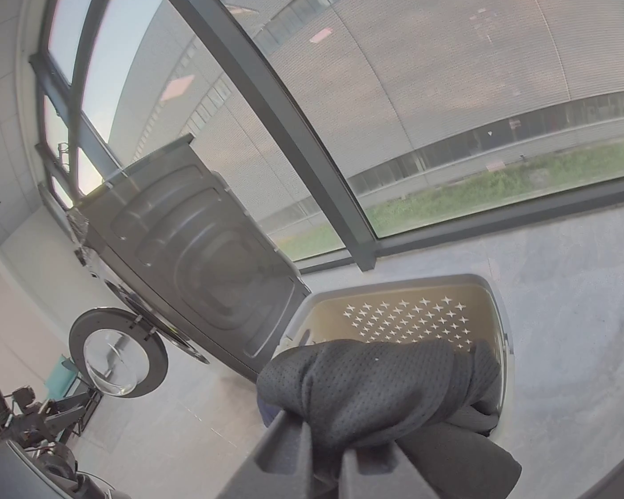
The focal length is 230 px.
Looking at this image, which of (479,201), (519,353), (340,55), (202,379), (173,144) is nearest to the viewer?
(519,353)

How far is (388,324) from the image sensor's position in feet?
1.528

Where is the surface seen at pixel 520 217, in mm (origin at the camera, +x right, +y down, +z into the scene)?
(767, -128, 660)

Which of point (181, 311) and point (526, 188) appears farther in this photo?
point (526, 188)

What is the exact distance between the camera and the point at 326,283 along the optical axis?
1154mm

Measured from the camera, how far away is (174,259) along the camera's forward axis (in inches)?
20.43

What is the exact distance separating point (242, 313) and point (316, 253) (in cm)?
78.2

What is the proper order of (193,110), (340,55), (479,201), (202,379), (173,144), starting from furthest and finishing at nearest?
1. (202,379)
2. (193,110)
3. (479,201)
4. (340,55)
5. (173,144)

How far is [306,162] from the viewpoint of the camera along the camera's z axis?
2.644 ft

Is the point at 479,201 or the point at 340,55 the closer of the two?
the point at 340,55

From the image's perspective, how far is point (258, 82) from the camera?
68.3cm

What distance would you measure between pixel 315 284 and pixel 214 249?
2.256 feet

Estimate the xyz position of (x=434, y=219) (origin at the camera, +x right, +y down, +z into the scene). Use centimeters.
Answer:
(52.8, -13.4, 91.9)

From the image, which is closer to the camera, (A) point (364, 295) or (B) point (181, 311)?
(A) point (364, 295)

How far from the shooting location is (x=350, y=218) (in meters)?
0.943

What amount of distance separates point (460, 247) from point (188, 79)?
1.366 meters

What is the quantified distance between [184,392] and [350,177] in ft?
4.815

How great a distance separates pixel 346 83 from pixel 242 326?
0.866 meters

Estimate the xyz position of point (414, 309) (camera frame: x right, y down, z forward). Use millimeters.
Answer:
(195, 114, 404)

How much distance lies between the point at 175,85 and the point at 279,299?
3.611ft

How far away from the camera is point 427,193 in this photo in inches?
33.99

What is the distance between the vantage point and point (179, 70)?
2.648 feet

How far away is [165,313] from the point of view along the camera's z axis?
0.473m
